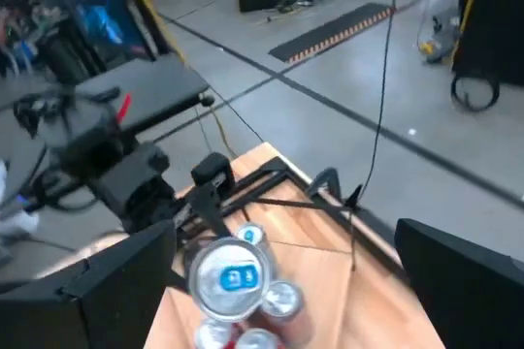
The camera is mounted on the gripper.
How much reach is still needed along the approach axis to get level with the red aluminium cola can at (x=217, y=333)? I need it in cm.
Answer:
About 22.8 cm along the axis.
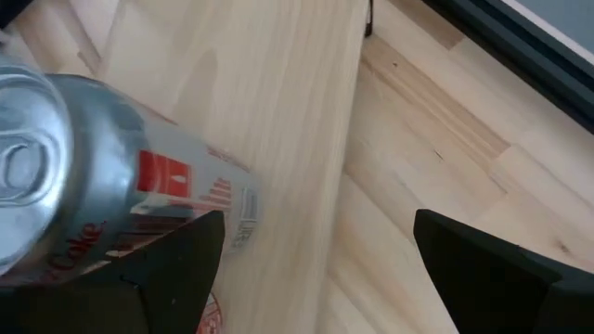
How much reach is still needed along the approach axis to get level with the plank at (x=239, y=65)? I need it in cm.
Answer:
About 11.9 cm along the axis.
